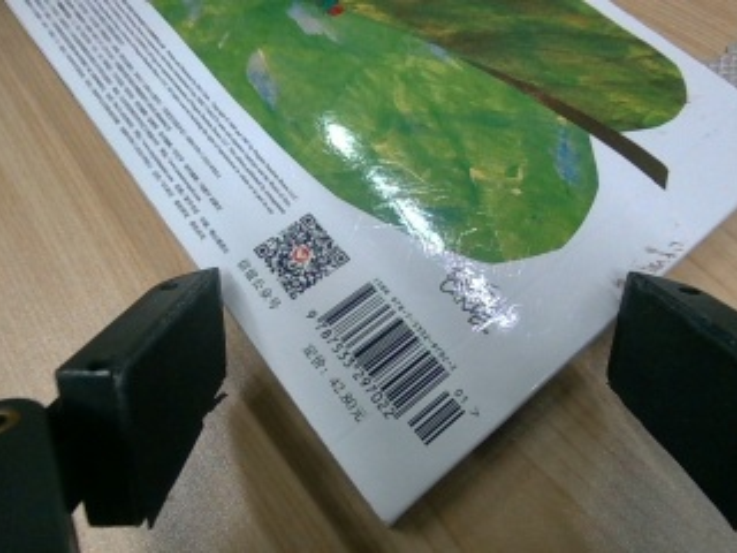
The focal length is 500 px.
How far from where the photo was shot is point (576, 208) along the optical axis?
108mm

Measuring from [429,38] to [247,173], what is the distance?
6.3cm

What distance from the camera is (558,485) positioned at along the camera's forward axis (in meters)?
0.098

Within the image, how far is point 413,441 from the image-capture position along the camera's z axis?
88 millimetres

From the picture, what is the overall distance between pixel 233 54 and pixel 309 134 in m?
0.038

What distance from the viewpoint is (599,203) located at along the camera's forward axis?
10.8 cm

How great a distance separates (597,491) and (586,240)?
0.050 meters

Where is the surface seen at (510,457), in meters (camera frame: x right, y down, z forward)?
(0.028, 0.036, 0.100)

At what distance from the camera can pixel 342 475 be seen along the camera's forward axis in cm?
9.9

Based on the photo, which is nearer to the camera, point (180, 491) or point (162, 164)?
point (180, 491)

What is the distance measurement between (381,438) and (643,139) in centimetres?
9.1

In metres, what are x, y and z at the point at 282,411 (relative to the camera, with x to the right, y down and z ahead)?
(-0.018, 0.028, 0.105)

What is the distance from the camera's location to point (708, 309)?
71 mm

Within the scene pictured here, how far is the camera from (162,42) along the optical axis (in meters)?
0.139

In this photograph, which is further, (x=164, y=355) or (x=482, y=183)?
(x=482, y=183)

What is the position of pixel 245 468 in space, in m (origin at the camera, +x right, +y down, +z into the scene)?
(-0.025, 0.039, 0.100)

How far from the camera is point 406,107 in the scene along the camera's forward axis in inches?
4.86

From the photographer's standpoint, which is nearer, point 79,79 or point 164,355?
point 164,355

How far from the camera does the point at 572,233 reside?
4.13 inches

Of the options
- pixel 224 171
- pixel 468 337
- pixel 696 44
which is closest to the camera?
pixel 468 337

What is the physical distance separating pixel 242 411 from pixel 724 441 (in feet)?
0.274

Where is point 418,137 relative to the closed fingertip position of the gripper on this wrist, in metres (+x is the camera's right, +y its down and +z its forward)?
(0.003, -0.039, 0.006)

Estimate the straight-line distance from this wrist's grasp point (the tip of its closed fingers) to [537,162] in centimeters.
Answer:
4.4

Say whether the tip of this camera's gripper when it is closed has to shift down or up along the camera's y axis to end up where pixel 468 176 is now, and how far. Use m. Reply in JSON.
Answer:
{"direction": "up", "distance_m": 0.029}

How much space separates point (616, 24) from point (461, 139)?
0.196 ft

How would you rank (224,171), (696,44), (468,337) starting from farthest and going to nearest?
1. (696,44)
2. (224,171)
3. (468,337)

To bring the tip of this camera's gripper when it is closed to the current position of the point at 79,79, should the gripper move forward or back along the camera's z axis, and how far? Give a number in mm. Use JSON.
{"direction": "forward", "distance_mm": 25}
